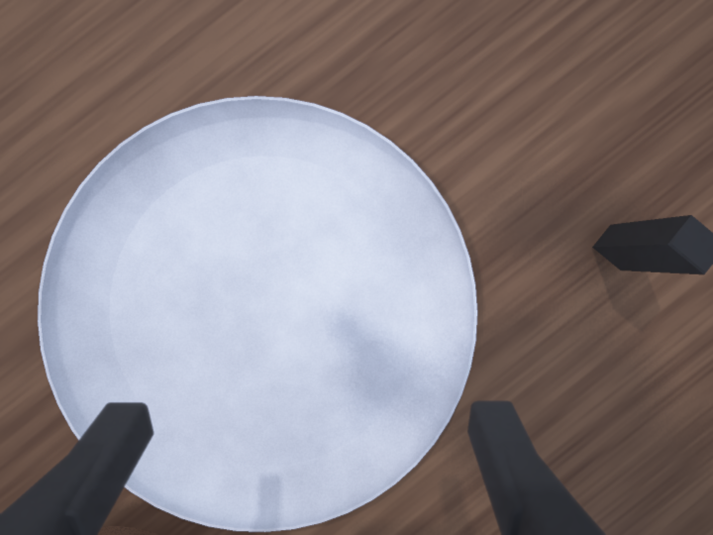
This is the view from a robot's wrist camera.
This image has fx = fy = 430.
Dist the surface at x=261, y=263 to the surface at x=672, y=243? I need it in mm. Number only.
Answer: 181
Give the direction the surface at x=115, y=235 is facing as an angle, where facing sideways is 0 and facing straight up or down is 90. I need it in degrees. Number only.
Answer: 71
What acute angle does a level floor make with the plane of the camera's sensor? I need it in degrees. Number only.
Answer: 2
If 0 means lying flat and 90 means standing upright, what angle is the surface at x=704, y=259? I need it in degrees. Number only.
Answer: 0
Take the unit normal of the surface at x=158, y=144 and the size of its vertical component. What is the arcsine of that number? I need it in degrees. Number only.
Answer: 51
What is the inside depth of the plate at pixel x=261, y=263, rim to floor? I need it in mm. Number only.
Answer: 17
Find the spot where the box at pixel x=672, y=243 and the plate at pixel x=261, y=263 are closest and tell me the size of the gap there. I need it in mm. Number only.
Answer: 71
